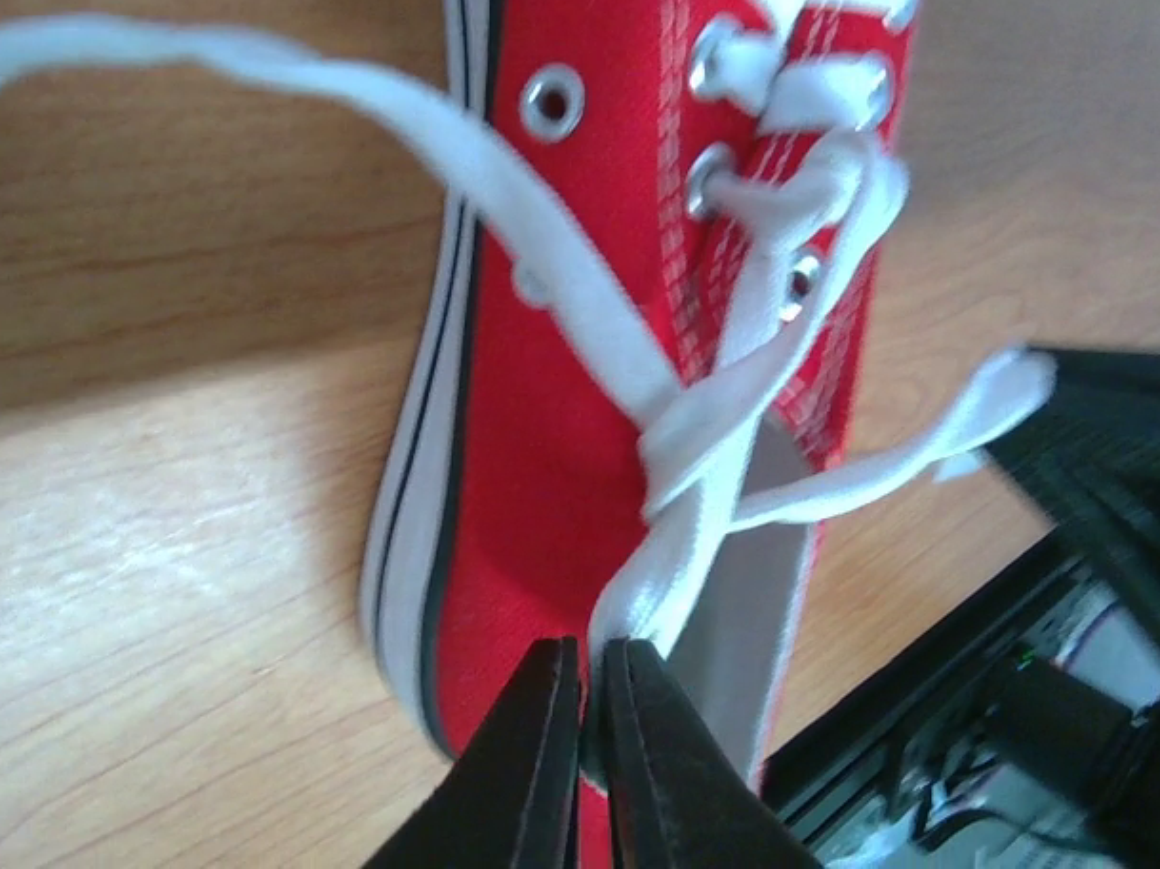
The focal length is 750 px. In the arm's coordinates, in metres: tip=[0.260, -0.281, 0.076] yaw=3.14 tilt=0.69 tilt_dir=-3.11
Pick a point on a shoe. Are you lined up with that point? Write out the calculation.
Shoe: pixel (620, 441)
Spot straight below the gripper: (484, 587)
Error right in the picture ≈ 0.013 m
Error up in the picture ≈ 0.027 m
Picture right, in the arm's axes = (cos(yaw), sin(yaw)) = (cos(3.14), sin(3.14)) = (-1.000, 0.002)
Picture up, in the arm's axes = (-sin(yaw), cos(yaw)) = (-0.002, -1.000)
Move = error right * picture right + error up * picture up = 0.013 * (-1.000, 0.002) + 0.027 * (-0.002, -1.000) = (-0.013, -0.027) m
Target = tip + move = (0.260, -0.281) + (-0.013, -0.027) = (0.247, -0.308) m
Distance to move = sqrt((-0.013)^2 + (-0.027)^2) = 0.030 m
Lined up (within 0.02 m)? 0.030 >= 0.02, so no
